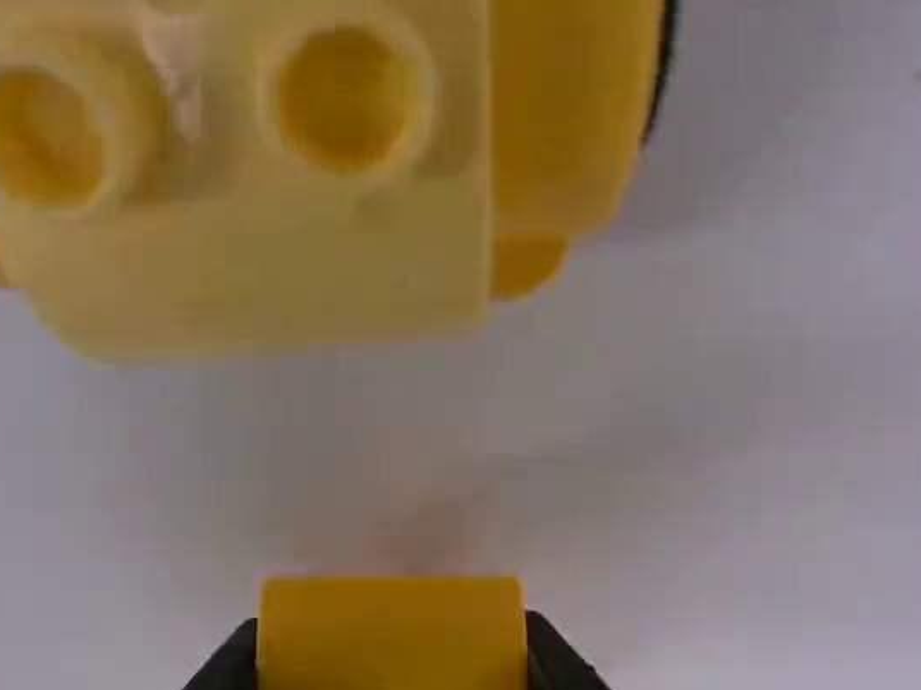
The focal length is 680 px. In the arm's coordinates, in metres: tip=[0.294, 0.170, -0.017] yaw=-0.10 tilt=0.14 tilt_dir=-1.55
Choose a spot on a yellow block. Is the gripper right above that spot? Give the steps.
Yellow block: at (392, 647)
Going straight down, the gripper lands at: (397, 652)
Offset right in the picture ~ -0.001 m
Offset up in the picture ~ 0.015 m
Picture right, in the arm's axes = (cos(yaw), sin(yaw)) = (cos(-0.10), sin(-0.10)) = (0.995, -0.100)
Picture up, in the arm's axes = (-sin(yaw), cos(yaw)) = (0.100, 0.995)
Move = offset right * picture right + offset up * picture up = -0.001 * (0.995, -0.100) + 0.015 * (0.100, 0.995) = (0.001, 0.015) m
New position = tip + move = (0.294, 0.170) + (0.001, 0.015) = (0.295, 0.185) m
Distance to move = sqrt(0.001**2 + 0.015**2) = 0.015 m
Lined up (within 0.02 m)? 0.015 < 0.02, so yes
